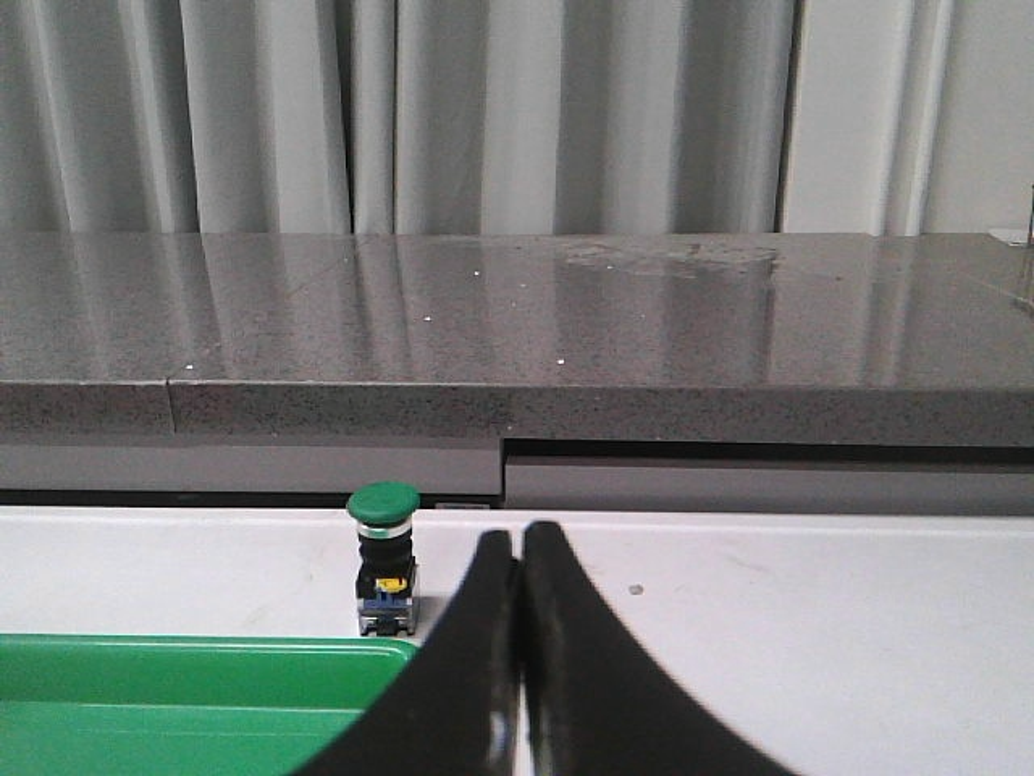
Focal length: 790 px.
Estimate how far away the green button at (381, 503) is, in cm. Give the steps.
True size ≈ 3.8 cm
Edges: (348, 503), (419, 503)
Size in pixels = 419 − 348 = 71 px
Distance from the camera = focal length × true size / size in pixels = 790 × 3.8 / 71 = 42.3 cm
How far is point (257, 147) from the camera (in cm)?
113.0
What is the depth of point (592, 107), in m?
1.10
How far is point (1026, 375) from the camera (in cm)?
54.2
